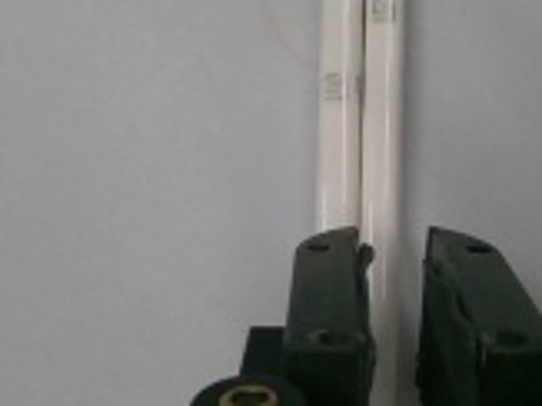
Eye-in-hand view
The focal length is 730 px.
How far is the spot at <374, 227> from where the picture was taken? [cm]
12.3
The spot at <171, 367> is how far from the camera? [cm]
12.2
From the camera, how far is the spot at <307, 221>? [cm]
12.6
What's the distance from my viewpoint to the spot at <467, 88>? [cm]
13.0
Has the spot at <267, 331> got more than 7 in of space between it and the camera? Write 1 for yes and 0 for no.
0
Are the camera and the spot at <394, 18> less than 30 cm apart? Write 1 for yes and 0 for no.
1
